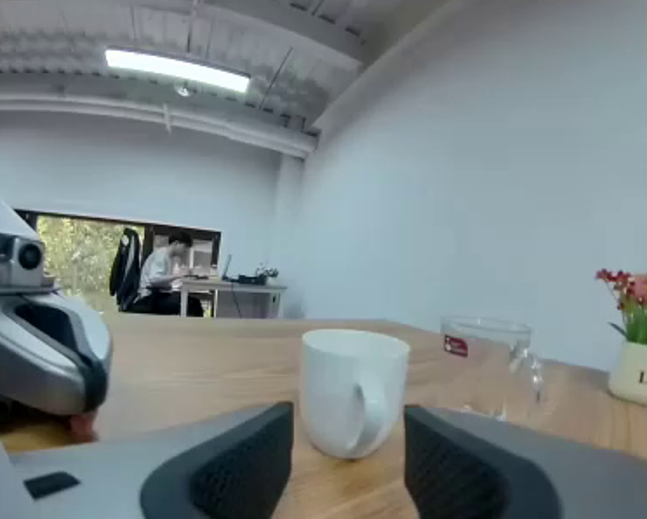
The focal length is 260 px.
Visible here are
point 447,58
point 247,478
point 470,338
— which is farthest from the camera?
point 447,58

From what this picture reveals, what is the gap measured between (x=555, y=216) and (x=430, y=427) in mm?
1031

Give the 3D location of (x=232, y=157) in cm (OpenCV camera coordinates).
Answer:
(-103.8, -115.7, 284.9)

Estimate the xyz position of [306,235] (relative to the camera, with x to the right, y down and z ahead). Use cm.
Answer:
(-16.2, -22.9, 255.3)

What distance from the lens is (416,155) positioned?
4.482ft

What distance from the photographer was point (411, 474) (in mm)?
78

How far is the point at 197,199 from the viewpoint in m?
2.730

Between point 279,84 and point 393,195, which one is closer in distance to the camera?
point 393,195

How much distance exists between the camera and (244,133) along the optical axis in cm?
256.1

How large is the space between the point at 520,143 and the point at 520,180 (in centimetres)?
15.7

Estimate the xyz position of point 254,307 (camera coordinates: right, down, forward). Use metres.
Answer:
(-0.720, 0.492, 2.672)

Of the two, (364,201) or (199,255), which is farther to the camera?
(199,255)

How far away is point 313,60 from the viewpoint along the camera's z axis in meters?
2.115

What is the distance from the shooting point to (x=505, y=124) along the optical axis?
0.908 m

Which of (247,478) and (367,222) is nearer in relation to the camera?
(247,478)

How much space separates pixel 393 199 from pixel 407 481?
153.8cm

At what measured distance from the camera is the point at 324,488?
4.60 inches

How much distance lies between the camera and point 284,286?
232.7 centimetres

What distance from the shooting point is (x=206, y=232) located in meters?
2.801

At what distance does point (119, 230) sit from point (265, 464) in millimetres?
3287

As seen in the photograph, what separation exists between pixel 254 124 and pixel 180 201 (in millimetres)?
1125

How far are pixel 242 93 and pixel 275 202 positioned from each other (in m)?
1.278

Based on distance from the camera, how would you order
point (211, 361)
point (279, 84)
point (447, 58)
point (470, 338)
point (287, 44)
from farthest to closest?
point (279, 84), point (287, 44), point (447, 58), point (211, 361), point (470, 338)
